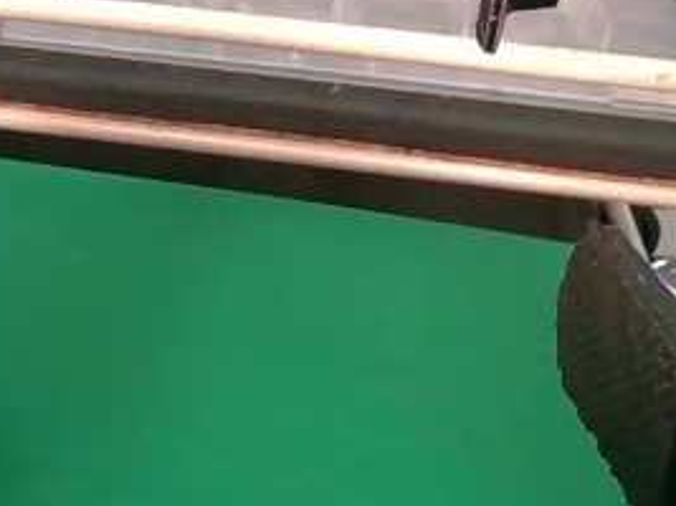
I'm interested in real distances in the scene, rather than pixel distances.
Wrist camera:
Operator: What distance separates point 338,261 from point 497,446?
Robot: Close to 17.3 centimeters.
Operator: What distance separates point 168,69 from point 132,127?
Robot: Close to 6.2 centimeters.
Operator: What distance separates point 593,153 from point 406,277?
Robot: Close to 33.4 centimeters.
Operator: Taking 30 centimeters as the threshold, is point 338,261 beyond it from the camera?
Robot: yes
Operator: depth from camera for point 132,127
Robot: Roughly 98.0 centimeters from the viewpoint.
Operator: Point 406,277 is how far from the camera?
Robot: The camera is 74.3 centimeters from point 406,277.
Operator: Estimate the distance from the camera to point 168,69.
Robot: Close to 98.4 centimeters.
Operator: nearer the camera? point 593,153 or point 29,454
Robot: That would be point 29,454.
